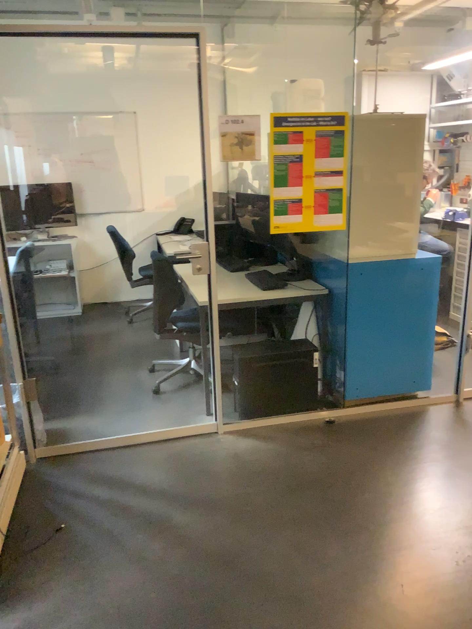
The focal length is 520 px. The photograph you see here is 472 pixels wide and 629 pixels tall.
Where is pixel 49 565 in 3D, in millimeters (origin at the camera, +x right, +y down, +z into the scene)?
(-724, 1005, 2035)

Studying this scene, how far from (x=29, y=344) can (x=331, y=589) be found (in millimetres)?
3275

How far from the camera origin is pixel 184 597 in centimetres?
186

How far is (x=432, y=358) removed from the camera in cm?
341

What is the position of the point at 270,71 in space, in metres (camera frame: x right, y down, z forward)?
(0.17, -1.15, 2.53)

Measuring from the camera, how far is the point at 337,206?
281 cm

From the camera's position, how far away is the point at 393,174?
9.38 feet

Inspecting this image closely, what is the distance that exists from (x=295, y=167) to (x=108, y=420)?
1834 millimetres

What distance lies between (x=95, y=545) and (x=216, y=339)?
121cm

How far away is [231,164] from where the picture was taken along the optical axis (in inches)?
104

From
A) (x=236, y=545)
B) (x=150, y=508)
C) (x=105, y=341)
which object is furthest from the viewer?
(x=105, y=341)

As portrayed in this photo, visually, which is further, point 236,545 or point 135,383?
point 135,383

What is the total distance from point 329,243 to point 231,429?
4.05ft

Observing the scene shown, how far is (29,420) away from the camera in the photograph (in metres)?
2.72

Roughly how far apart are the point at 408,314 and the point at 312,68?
1.49m

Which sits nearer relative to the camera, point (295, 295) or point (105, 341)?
point (295, 295)

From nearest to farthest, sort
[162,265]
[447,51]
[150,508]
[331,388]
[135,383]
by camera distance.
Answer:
[150,508], [447,51], [331,388], [162,265], [135,383]

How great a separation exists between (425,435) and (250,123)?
190 cm

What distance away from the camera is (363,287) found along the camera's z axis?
302 centimetres

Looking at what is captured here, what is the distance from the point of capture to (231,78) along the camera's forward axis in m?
2.50

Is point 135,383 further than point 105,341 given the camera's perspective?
No

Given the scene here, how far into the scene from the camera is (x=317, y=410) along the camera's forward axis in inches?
123

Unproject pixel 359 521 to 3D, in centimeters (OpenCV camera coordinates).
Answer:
(53, 90, 221)
